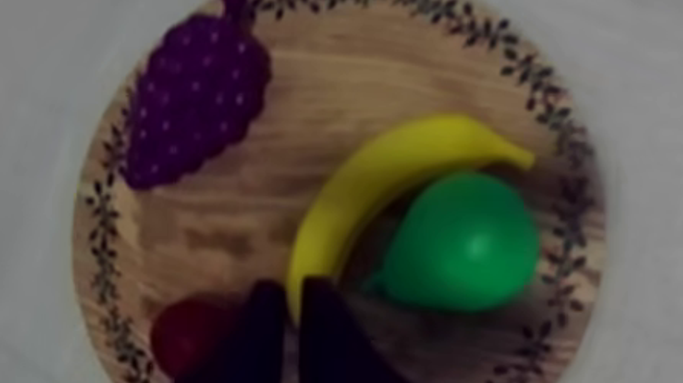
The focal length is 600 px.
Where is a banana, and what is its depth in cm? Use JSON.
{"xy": [441, 143], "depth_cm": 28.5}
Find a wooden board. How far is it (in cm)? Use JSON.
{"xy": [395, 51], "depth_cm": 33.0}
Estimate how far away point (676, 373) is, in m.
0.265
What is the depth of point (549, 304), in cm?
28.0
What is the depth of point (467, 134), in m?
0.287
